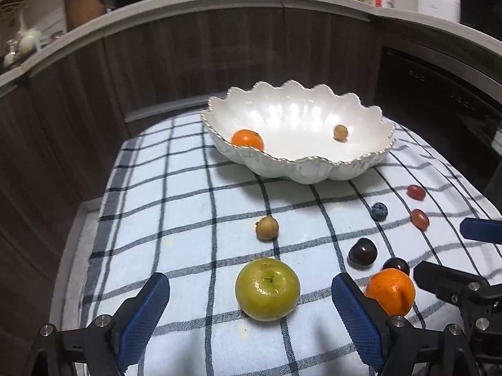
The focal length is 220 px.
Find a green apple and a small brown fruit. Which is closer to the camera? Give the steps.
Green apple: at (266, 289), depth: about 14.4 cm
Small brown fruit: at (340, 132), depth: about 32.6 cm
Compare the depths: 14.4 < 32.6
Closer: green apple
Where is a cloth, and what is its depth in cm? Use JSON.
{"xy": [187, 221], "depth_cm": 24.2}
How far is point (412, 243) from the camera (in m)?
0.20
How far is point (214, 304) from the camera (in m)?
0.18
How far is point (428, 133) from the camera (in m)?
0.54
